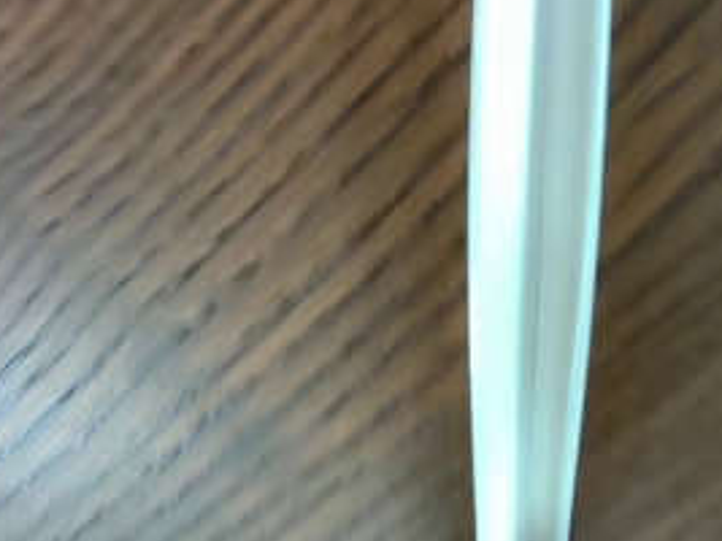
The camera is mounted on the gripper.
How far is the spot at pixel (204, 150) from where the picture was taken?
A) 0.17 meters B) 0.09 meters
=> B
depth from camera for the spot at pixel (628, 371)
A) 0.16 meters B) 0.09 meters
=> B
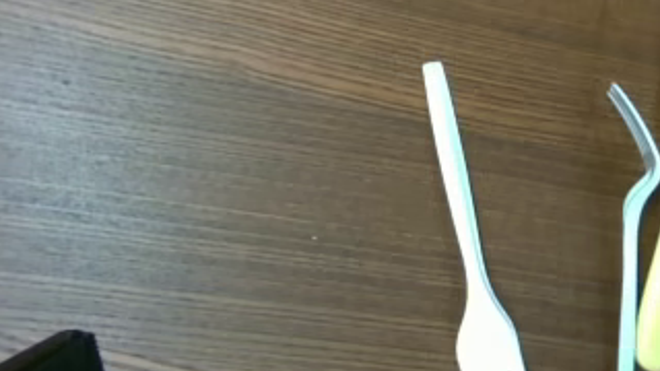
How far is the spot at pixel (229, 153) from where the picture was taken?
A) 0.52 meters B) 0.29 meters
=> B
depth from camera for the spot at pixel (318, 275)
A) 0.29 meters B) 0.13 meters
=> A
